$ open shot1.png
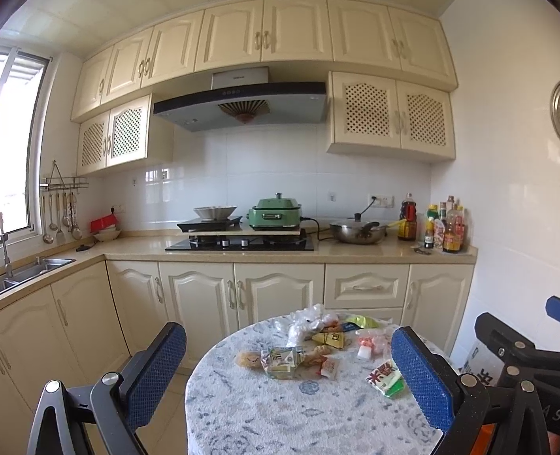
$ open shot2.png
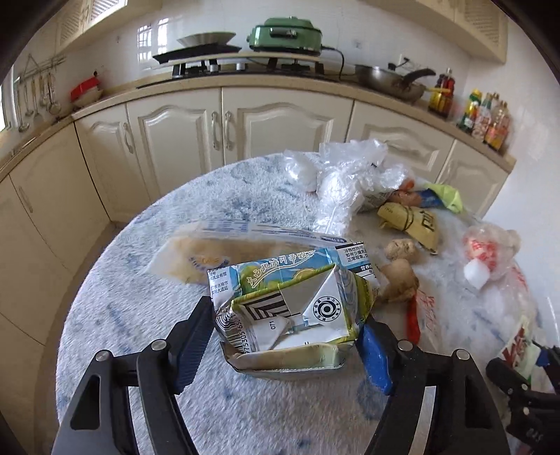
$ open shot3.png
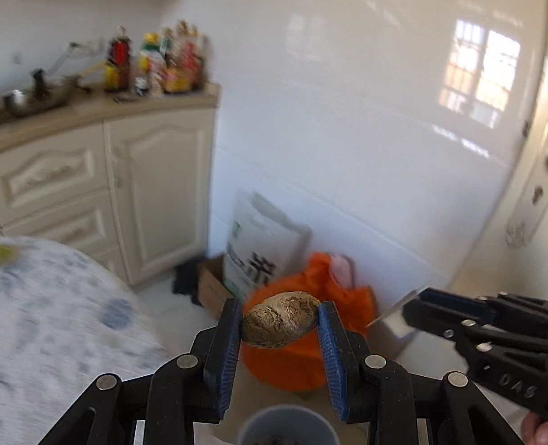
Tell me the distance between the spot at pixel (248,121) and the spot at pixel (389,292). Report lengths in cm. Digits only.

66.1

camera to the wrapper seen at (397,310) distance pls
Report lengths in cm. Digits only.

16.6

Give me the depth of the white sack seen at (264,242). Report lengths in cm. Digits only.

81.9

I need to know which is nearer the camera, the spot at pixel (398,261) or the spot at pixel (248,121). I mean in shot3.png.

spot at pixel (398,261)

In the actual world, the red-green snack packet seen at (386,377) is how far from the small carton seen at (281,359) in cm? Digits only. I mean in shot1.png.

20.3

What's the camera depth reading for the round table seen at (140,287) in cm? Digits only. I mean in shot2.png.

13.2

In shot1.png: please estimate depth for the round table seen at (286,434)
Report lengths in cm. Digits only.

26.6

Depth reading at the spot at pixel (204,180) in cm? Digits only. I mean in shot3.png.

108.1

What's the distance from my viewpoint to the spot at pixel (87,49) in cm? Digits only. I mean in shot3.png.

85.9

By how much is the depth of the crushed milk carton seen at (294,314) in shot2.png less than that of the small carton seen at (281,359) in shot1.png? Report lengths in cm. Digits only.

33.6

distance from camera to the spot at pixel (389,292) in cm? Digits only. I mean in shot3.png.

69.0

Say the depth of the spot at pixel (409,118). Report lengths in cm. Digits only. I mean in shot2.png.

51.5

